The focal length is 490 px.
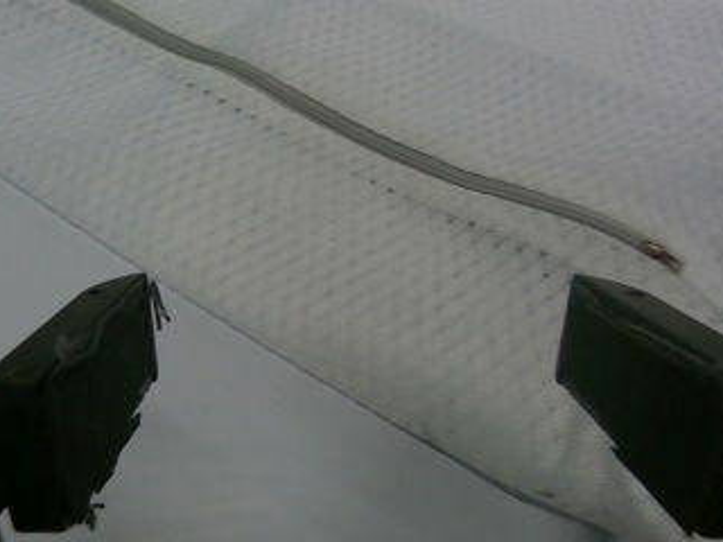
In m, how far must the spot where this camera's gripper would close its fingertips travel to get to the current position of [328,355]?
0.037

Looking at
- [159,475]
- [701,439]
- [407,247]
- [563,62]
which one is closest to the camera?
[701,439]

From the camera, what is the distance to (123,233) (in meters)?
0.158

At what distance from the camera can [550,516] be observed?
13.0cm

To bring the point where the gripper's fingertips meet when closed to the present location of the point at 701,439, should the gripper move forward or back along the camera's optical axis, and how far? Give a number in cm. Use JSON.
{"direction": "back", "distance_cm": 4.3}

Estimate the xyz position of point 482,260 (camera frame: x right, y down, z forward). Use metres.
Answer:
(0.039, -0.003, 0.165)

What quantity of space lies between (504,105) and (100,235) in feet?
0.523

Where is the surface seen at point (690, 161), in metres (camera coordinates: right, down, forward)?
(0.119, -0.040, 0.191)

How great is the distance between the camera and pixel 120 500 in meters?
0.121

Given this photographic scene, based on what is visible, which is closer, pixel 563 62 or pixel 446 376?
pixel 446 376

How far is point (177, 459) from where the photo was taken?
127 mm

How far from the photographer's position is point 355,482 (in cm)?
13.0

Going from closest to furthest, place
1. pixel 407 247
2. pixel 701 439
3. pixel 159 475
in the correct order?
pixel 701 439 < pixel 159 475 < pixel 407 247

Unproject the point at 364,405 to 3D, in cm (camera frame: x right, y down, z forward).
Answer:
(0.1, 3.8, 13.9)

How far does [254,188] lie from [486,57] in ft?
0.386

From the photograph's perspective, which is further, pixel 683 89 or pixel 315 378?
pixel 683 89

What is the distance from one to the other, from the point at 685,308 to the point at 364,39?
15.7cm

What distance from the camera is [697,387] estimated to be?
0.070 metres

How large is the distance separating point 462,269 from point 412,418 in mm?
51

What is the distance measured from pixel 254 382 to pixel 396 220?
2.82 inches

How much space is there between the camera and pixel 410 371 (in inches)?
5.67

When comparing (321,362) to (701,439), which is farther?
(321,362)

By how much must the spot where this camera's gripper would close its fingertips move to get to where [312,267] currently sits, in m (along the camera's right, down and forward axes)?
(-0.013, -0.007, 0.044)

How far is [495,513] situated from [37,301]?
146mm

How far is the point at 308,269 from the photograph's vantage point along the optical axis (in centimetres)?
15.6

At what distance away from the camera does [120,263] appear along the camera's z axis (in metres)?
0.154

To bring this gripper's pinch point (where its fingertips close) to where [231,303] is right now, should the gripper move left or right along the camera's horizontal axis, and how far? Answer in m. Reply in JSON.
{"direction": "left", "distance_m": 0.038}
